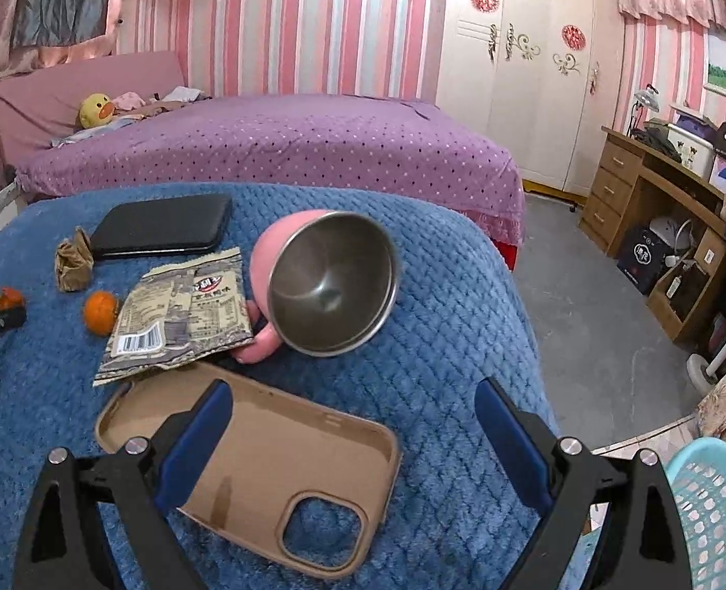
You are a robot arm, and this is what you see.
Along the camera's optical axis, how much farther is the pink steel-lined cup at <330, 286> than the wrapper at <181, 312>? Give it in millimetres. Approx. 46 mm.
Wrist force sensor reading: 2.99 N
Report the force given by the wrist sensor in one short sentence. The wrist force sensor reads 2.99 N.
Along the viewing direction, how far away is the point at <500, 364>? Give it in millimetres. Approx. 178 mm.
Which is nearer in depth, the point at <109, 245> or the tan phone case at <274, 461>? The tan phone case at <274, 461>.
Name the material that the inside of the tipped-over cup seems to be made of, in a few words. Shiny metal, likely stainless steel
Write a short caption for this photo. Robot gripper over a cluttered blue surface in a bedroom
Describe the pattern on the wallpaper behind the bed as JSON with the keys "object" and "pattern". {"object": "wallpaper", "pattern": "vertical stripes"}
